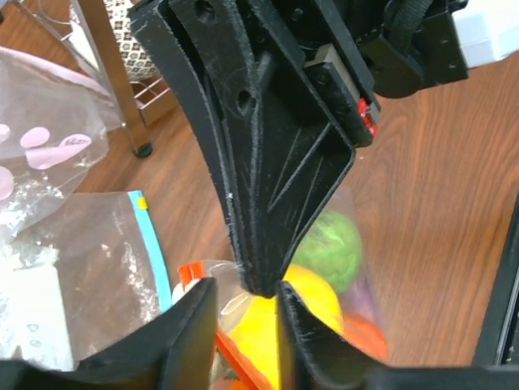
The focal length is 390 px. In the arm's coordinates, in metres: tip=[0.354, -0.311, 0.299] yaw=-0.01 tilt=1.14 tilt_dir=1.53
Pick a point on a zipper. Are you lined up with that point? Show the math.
Zipper: pixel (242, 364)
Spot straight below the gripper: (244, 292)
Gap right in the picture: about -0.001 m
Gap up in the picture: about -0.029 m
Picture right, in the arm's axes = (cos(yaw), sin(yaw)) = (cos(-0.01), sin(-0.01)) = (1.000, -0.010)
Picture up, in the arm's axes = (-sin(yaw), cos(yaw)) = (0.010, 1.000)
Move = gap right * picture right + gap up * picture up = -0.001 * (1.000, -0.010) + (-0.029) * (0.010, 1.000) = (-0.001, -0.029) m
New position = tip + move = (0.354, -0.311) + (-0.001, -0.029) = (0.353, -0.340) m
Distance to move = sqrt((-0.001)^2 + (-0.029)^2) = 0.029 m
Lined up (within 0.02 m)? 0.029 >= 0.02, so no
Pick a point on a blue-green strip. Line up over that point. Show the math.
Blue-green strip: pixel (149, 245)
Spot straight below the gripper: (244, 292)
Gap right in the picture: about -0.097 m
Gap up in the picture: about 0.080 m
Picture right, in the arm's axes = (cos(yaw), sin(yaw)) = (cos(-0.01), sin(-0.01)) = (1.000, -0.010)
Picture up, in the arm's axes = (-sin(yaw), cos(yaw)) = (0.010, 1.000)
Move = gap right * picture right + gap up * picture up = -0.097 * (1.000, -0.010) + 0.080 * (0.010, 1.000) = (-0.096, 0.081) m
New position = tip + move = (0.354, -0.311) + (-0.096, 0.081) = (0.258, -0.230) m
Distance to move = sqrt((-0.096)^2 + 0.081^2) = 0.126 m
Lined up before the move (within 0.02 m)? 0.126 >= 0.02, so no
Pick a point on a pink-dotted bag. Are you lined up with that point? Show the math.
Pink-dotted bag: pixel (12, 151)
Spot straight below the gripper: (244, 292)
Gap right in the picture: about -0.195 m
Gap up in the picture: about 0.134 m
Picture right, in the arm's axes = (cos(yaw), sin(yaw)) = (cos(-0.01), sin(-0.01)) = (1.000, -0.010)
Picture up, in the arm's axes = (-sin(yaw), cos(yaw)) = (0.010, 1.000)
Move = gap right * picture right + gap up * picture up = -0.195 * (1.000, -0.010) + 0.134 * (0.010, 1.000) = (-0.194, 0.136) m
New position = tip + move = (0.354, -0.311) + (-0.194, 0.136) = (0.160, -0.175) m
Distance to move = sqrt((-0.194)^2 + 0.136^2) = 0.237 m
Lined up (within 0.02 m)? 0.237 >= 0.02, so no
